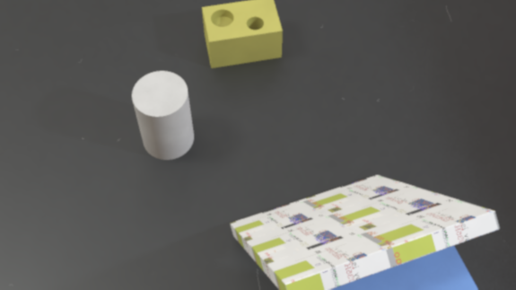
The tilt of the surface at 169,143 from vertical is 0°.
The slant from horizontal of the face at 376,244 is 53°.
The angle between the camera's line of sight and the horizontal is 59°.
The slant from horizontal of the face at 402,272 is 0°.
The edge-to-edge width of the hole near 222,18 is 24 mm.
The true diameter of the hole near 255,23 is 18 mm.
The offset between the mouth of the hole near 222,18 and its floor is 11 mm.
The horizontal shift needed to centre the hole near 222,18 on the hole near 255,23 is 35 mm.
